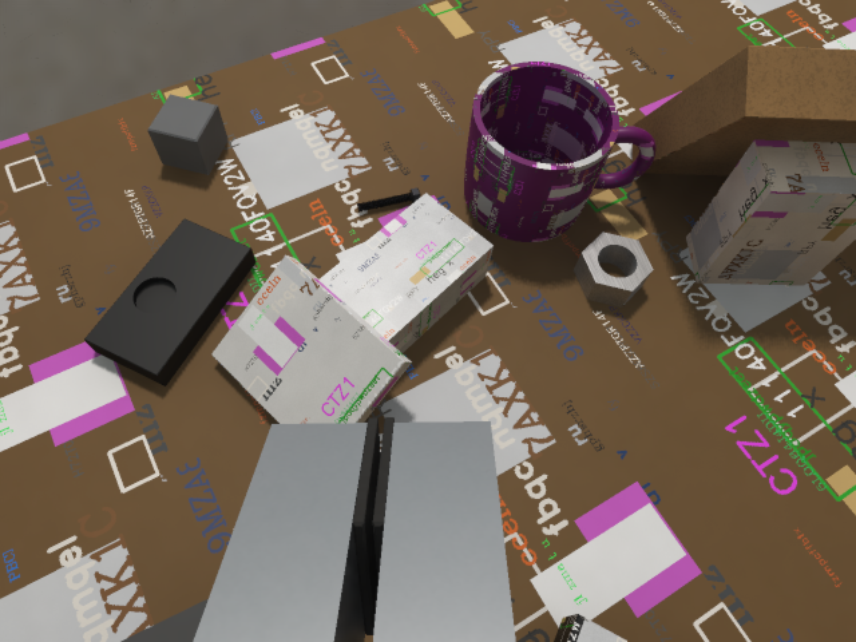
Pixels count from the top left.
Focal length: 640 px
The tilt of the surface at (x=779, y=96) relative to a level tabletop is 31°.
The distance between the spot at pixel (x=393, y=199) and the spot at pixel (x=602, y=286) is 14 centimetres.
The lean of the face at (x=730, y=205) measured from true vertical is 0°.
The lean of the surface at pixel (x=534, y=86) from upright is 0°.
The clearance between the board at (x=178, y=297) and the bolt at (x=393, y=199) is 7 centimetres.
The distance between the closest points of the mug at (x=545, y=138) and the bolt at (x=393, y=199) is 3 centimetres.
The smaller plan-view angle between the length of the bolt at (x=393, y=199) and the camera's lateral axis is 17°.
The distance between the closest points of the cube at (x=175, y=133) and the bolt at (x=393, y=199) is 10 centimetres.
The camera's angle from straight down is 28°.
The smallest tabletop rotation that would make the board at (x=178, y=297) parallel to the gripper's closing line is 65°.
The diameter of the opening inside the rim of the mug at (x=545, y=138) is 8 centimetres.
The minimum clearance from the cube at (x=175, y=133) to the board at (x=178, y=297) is 5 centimetres.
